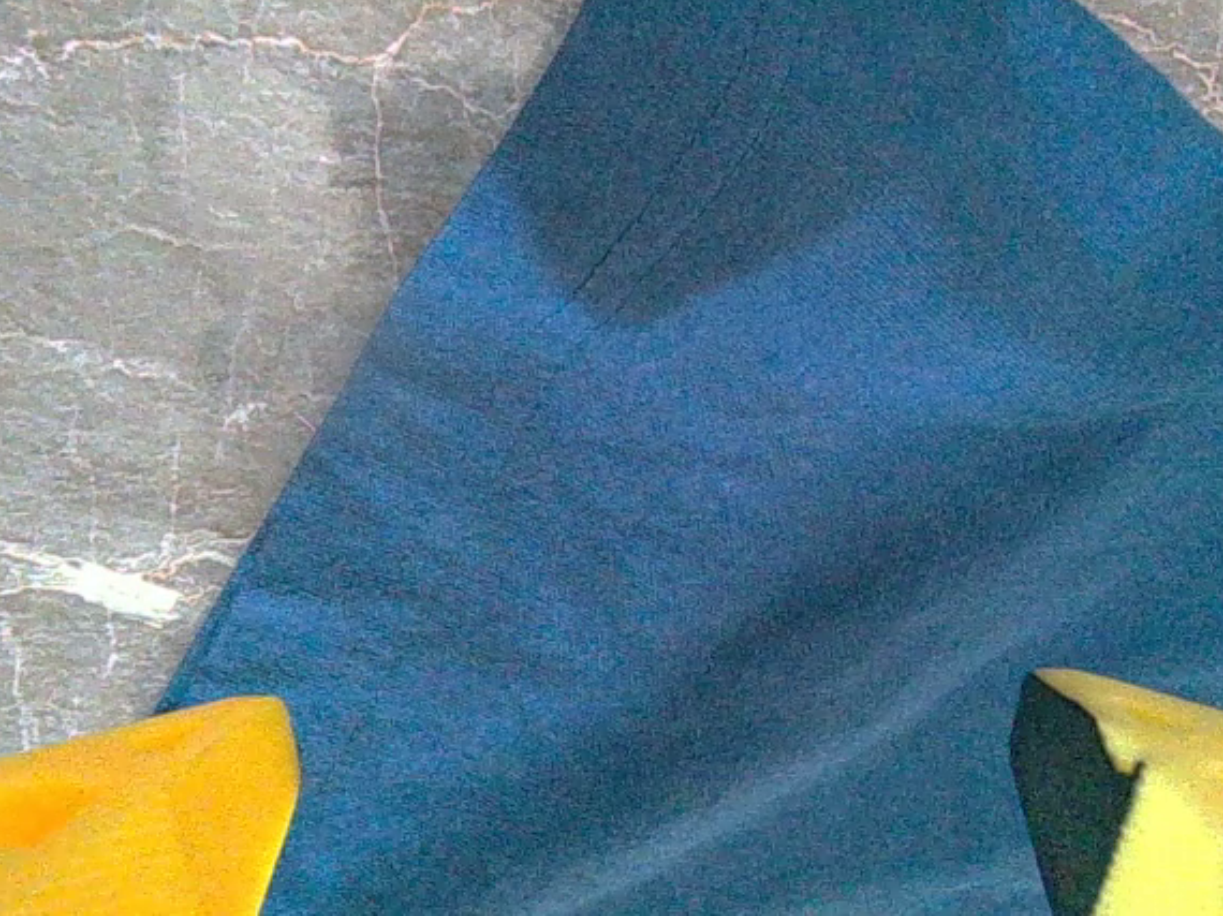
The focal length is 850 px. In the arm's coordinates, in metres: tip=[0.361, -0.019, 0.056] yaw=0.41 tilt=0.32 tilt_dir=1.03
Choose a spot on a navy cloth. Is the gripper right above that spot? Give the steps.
Navy cloth: pixel (857, 359)
Where the gripper would land: (582, 557)
Offset right in the image ~ 0.045 m
Offset up in the image ~ 0.028 m
Image right, in the arm's axes = (cos(yaw), sin(yaw)) = (cos(0.41), sin(0.41)) = (0.917, 0.399)
Image up, in the arm's axes = (-sin(yaw), cos(yaw)) = (-0.399, 0.917)
Move = offset right * image right + offset up * image up = 0.045 * (0.917, 0.399) + 0.028 * (-0.399, 0.917) = (0.030, 0.044) m
Target = tip + move = (0.361, -0.019) + (0.030, 0.044) = (0.391, 0.025) m
Length of the move = sqrt(0.030**2 + 0.044**2) = 0.053 m
Lined up (within 0.02 m)? 0.053 >= 0.02, so no
